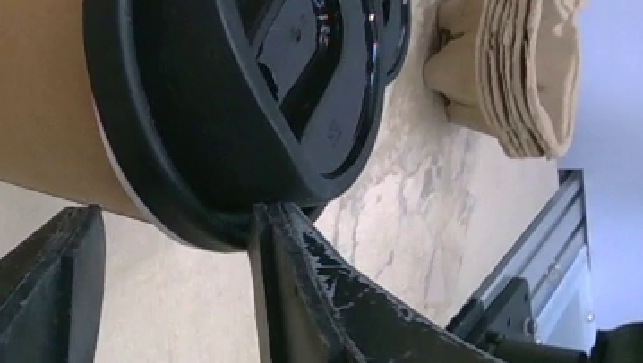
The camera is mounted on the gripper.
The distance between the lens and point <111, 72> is 0.126 m.
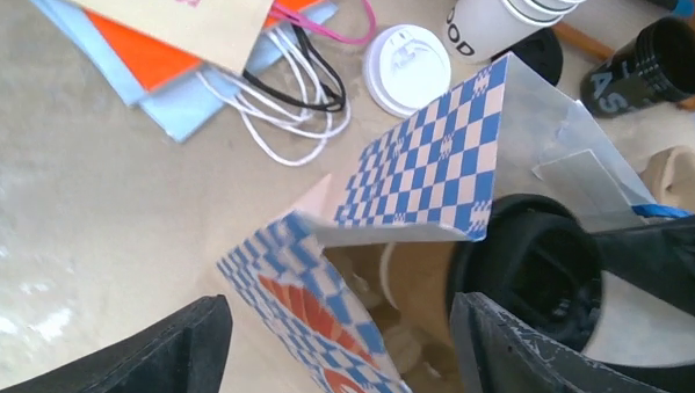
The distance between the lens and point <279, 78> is 0.466 m.
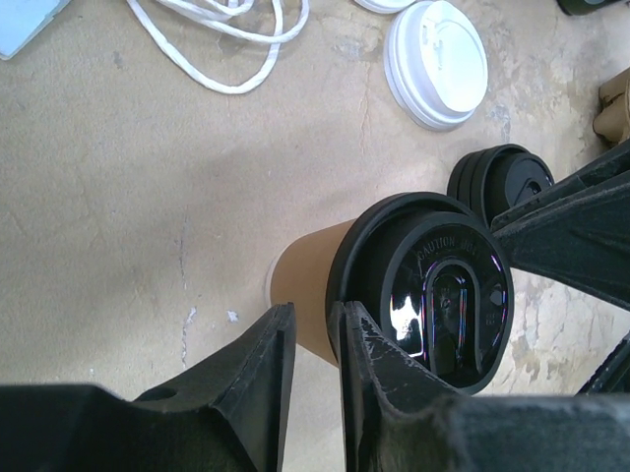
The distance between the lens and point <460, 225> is 0.156 m.
